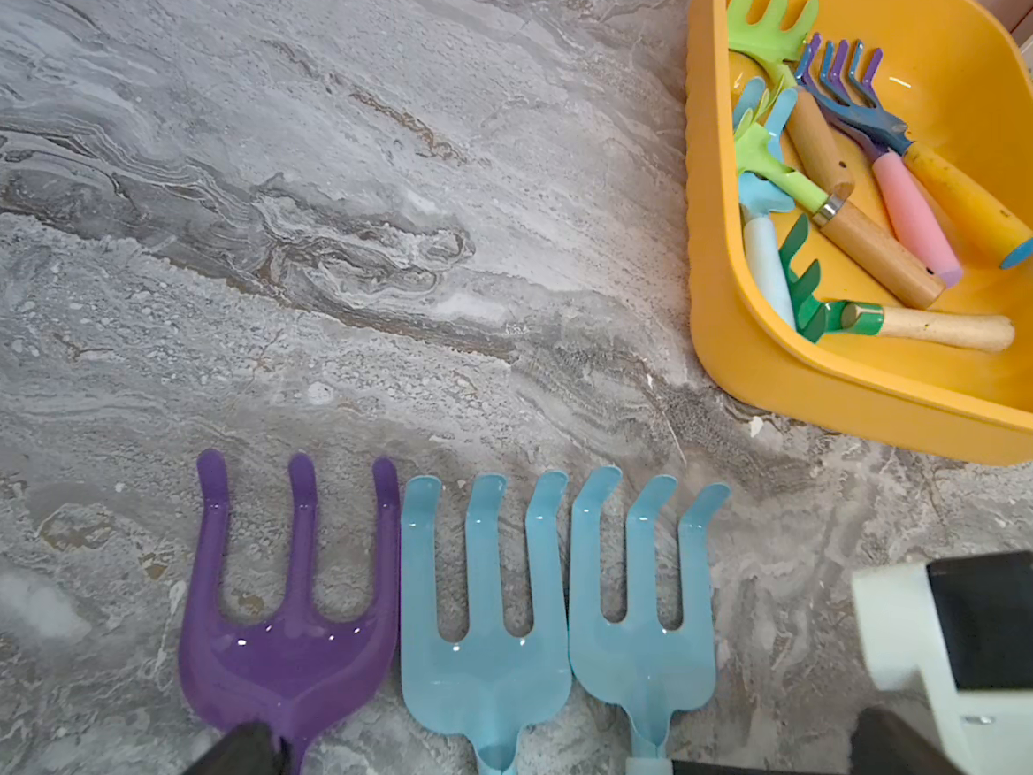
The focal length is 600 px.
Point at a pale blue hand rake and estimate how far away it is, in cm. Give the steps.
Location: (486, 683)
Edge pixels: (404, 699), (567, 695)
Apparent size = √((567 - 404)² + (699 - 695)²) = 163 px
Actual size ≈ 6.0 cm
Distance = focal length × actual size / apparent size = 600 × 6.0 / 163 = 22.1 cm
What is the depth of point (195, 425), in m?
0.232
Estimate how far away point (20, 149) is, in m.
0.258
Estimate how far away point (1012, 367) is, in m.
0.359
